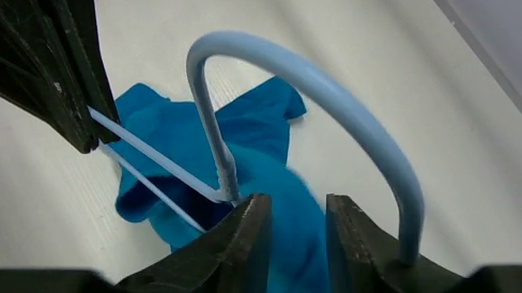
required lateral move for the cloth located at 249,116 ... left
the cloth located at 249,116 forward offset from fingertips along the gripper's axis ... 27.3 centimeters
